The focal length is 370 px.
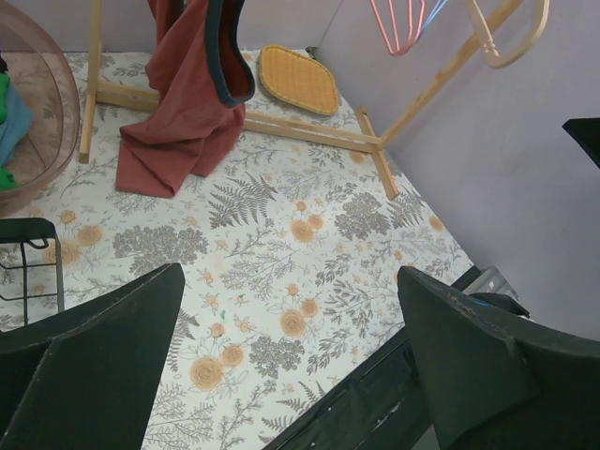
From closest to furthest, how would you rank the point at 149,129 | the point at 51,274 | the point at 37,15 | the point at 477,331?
the point at 477,331
the point at 51,274
the point at 149,129
the point at 37,15

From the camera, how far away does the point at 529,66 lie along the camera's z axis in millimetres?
677

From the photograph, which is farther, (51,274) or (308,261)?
(308,261)

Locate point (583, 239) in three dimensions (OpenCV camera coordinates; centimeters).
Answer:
(56.3, 2.1, 70.2)

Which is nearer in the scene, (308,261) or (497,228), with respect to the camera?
(308,261)

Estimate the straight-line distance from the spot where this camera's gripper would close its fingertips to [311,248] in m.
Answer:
0.498

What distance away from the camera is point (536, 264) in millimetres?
781

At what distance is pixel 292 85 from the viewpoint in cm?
86.5

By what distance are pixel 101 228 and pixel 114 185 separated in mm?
76

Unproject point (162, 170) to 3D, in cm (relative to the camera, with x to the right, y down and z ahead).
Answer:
(-20.4, -9.2, 57.6)

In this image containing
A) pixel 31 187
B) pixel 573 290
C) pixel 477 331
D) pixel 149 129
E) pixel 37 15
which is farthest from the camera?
pixel 573 290

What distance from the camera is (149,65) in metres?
0.506

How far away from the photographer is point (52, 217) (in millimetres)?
480

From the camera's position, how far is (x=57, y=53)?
484mm

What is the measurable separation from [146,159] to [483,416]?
1.901 ft

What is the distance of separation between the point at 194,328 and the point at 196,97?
30.9cm

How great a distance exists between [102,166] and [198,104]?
0.591 ft

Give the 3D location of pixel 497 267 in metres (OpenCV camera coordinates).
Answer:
(0.476, 0.091, 0.848)

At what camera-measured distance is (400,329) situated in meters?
0.640

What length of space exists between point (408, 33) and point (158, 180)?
25.22 inches

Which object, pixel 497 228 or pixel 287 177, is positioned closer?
pixel 287 177

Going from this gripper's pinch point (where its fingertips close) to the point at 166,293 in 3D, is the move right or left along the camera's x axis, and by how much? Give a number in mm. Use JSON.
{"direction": "left", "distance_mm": 44}

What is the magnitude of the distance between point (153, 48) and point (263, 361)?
634mm

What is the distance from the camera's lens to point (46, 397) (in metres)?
0.068

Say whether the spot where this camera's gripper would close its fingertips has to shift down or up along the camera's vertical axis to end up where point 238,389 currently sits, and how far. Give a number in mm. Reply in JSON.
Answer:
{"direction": "down", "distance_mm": 190}

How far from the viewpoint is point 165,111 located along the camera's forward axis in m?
0.503

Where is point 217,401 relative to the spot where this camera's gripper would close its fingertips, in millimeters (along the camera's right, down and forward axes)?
(-92, 197, 304)
